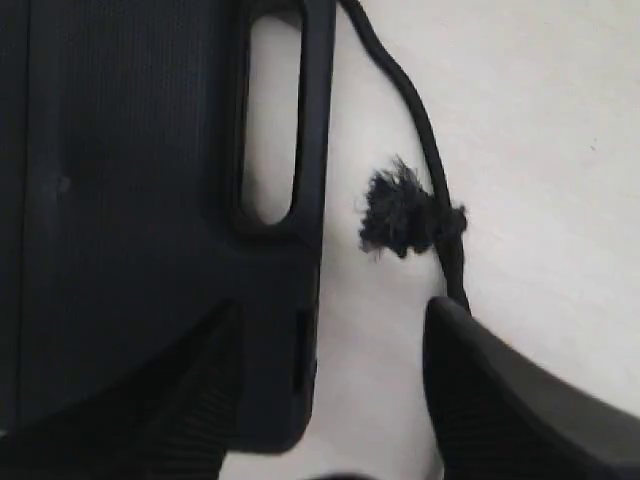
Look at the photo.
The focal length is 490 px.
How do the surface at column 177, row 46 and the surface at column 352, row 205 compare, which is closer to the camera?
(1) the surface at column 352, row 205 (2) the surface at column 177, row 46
2
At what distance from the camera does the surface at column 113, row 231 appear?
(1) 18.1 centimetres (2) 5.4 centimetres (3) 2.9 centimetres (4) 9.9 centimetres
1
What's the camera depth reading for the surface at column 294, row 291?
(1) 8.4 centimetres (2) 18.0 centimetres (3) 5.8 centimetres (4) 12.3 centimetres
2
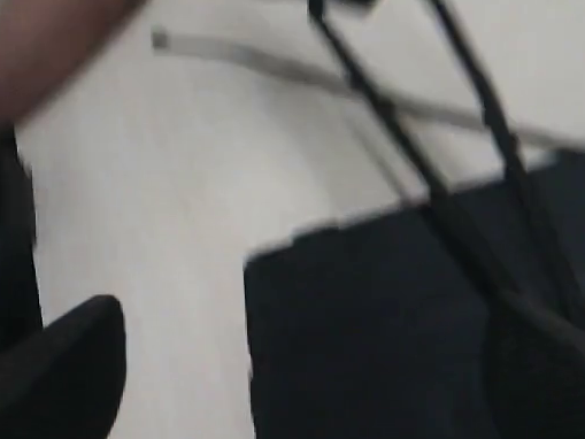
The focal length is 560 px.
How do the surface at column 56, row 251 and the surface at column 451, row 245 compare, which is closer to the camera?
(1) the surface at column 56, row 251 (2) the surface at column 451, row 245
2
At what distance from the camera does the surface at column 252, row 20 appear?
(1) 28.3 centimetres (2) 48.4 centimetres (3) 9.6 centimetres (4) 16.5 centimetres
2
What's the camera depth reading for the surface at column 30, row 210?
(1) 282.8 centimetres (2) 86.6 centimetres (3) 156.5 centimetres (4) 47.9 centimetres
4
